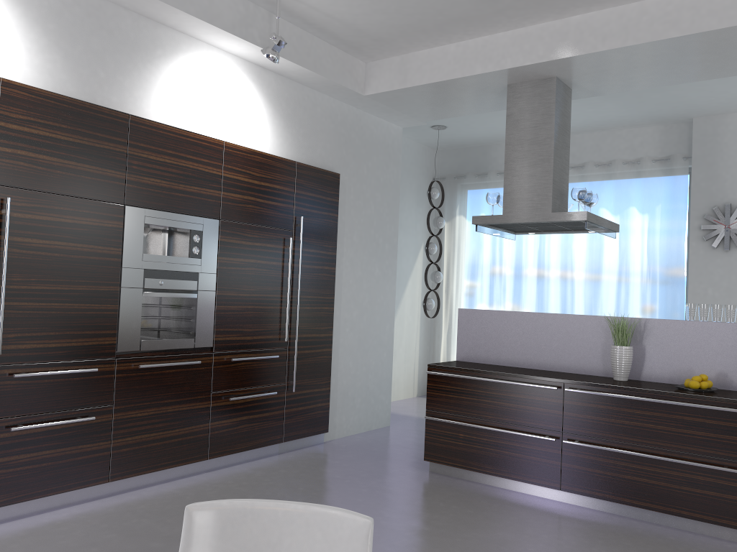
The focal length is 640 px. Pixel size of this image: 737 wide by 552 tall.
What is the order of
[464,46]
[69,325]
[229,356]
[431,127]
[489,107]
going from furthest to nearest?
[431,127] > [489,107] > [464,46] > [229,356] > [69,325]

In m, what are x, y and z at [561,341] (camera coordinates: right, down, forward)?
(1.49, 0.50, 4.92)

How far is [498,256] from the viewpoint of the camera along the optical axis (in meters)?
8.46

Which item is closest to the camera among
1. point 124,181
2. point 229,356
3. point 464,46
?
point 124,181

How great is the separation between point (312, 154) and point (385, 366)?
2.36 m

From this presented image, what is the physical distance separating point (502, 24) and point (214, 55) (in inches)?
86.8

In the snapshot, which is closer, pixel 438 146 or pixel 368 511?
pixel 368 511

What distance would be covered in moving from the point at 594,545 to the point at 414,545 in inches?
41.1

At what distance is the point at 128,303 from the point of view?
4.20 m

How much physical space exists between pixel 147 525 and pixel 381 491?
1.60 metres

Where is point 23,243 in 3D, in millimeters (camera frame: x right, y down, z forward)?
(-1973, -187, 3649)

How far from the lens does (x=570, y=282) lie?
7.89 metres

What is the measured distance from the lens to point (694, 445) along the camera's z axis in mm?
3920

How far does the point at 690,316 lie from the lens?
14.5 feet

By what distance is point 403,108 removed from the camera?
243 inches

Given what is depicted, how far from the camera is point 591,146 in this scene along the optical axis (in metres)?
7.88

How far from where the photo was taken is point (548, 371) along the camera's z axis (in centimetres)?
487

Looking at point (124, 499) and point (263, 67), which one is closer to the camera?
point (124, 499)

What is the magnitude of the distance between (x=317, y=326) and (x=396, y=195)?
1867mm

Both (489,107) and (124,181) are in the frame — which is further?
(489,107)

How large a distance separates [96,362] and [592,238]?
5856 millimetres

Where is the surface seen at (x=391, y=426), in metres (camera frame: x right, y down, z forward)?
(0.25, 1.59, 6.75)

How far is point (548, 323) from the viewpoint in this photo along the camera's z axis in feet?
16.3
